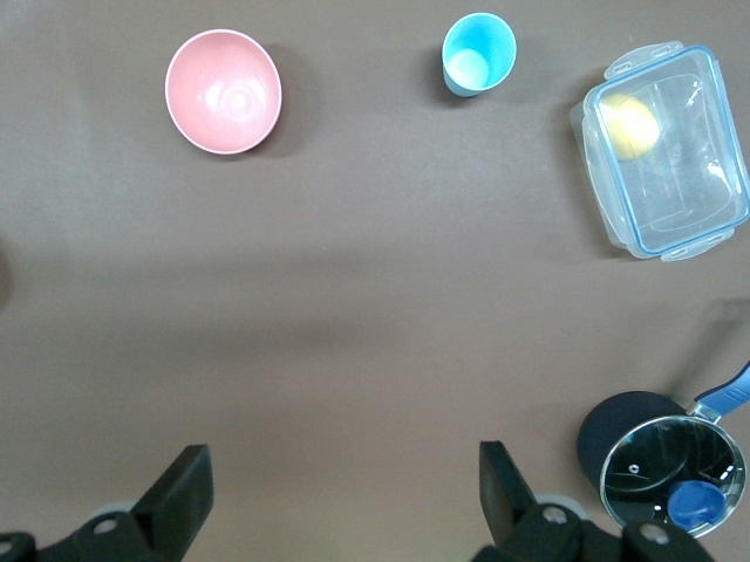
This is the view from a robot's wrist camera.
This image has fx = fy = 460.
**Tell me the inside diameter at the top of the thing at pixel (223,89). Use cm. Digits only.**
12.7

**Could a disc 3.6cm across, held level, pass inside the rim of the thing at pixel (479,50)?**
yes

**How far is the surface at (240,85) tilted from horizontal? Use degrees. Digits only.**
8

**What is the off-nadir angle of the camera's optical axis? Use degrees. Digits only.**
11

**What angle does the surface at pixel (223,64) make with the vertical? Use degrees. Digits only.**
63

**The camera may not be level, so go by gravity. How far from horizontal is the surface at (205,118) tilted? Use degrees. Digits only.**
25

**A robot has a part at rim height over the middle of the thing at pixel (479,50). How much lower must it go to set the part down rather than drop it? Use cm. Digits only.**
5.6

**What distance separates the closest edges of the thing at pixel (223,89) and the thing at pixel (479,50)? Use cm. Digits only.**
19.1

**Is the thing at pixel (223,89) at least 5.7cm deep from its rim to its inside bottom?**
no

